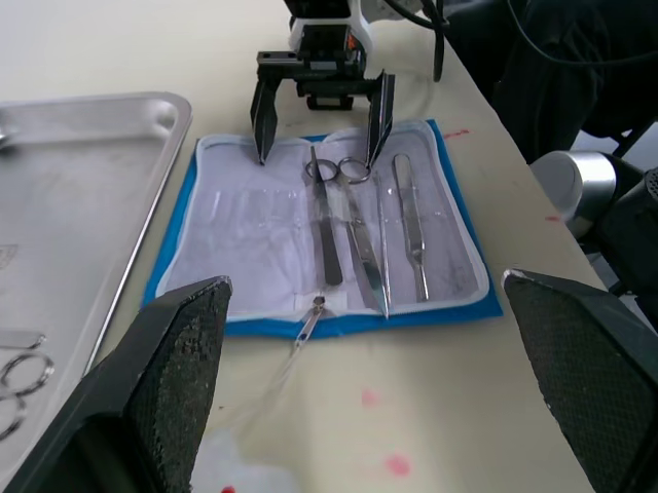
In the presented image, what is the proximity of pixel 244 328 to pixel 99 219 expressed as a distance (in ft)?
0.469

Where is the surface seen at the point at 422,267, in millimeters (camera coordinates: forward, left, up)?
(202, -45, -10)

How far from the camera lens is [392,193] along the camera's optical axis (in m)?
0.242

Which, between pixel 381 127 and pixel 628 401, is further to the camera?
pixel 381 127

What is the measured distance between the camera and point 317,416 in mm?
164

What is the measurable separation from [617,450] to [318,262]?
0.159 metres

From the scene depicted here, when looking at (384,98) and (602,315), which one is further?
(384,98)

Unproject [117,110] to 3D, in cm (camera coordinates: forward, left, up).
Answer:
(31.9, 16.9, 10.9)

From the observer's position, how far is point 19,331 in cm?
21.1

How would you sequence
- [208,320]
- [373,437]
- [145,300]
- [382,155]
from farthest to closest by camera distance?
[382,155]
[145,300]
[373,437]
[208,320]

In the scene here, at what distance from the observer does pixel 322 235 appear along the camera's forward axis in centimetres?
22.4

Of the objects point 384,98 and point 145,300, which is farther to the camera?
point 384,98

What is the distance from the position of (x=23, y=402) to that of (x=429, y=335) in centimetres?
18.7

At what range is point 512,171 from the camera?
0.829 ft

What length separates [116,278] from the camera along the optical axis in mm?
217

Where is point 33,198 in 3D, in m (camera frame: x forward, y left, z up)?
(0.290, 0.216, 0.035)

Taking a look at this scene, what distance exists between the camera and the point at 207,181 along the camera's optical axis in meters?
0.268

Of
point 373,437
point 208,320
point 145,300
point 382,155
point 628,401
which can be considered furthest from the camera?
point 382,155

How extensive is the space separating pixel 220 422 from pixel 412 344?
88 millimetres

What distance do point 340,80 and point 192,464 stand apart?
0.273 m

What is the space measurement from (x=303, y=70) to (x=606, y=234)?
11.18 inches

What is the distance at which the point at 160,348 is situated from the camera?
0.064m

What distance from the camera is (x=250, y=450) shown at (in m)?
0.159
